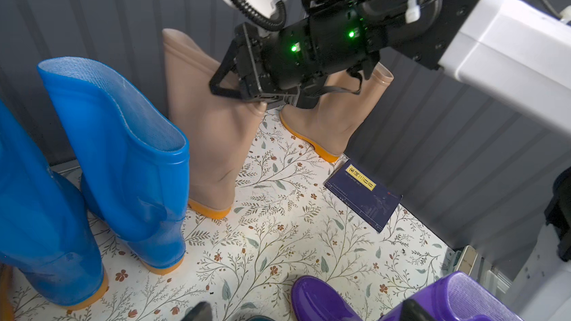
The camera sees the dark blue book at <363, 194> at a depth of 63 cm.
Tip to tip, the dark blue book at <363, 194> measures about 19 cm.
